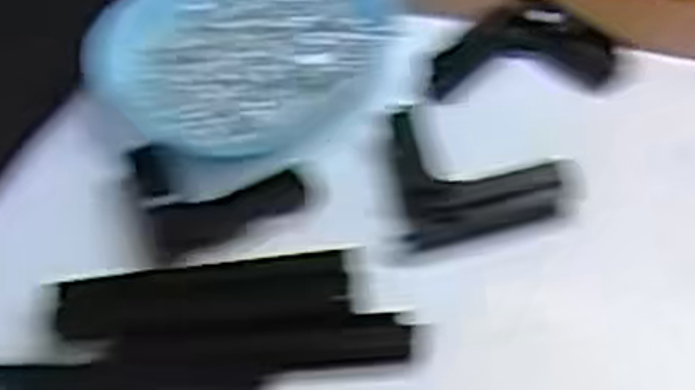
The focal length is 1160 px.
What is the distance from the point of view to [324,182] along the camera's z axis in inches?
20.54

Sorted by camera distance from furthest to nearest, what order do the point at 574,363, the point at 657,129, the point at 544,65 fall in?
the point at 544,65, the point at 657,129, the point at 574,363

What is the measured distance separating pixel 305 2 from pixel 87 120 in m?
0.119

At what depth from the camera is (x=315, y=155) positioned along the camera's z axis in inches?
20.96

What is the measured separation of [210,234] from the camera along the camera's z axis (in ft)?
1.703

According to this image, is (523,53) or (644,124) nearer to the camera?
(644,124)

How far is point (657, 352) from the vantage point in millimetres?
424

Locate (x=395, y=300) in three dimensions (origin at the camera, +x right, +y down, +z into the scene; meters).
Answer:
(0.020, 0.043, 0.475)

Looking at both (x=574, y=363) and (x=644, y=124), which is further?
(x=644, y=124)

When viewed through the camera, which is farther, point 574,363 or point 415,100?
point 415,100

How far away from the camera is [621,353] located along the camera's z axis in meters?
0.429

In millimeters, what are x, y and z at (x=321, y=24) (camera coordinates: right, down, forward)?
(-12, -84, 582)

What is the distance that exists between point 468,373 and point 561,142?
0.383 feet

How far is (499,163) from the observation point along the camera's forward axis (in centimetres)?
50.2

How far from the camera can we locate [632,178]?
0.474m

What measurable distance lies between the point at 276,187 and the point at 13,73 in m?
0.144

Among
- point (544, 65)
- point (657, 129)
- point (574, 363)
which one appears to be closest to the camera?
point (574, 363)

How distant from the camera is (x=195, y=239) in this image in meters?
0.518

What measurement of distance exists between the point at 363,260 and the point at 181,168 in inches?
4.11

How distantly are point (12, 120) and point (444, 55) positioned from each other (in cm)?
20.5

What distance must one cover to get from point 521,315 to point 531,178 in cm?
6.8

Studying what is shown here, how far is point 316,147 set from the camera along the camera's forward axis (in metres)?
0.535

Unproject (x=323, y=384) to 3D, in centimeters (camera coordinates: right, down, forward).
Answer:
(-0.9, 7.4, 45.9)
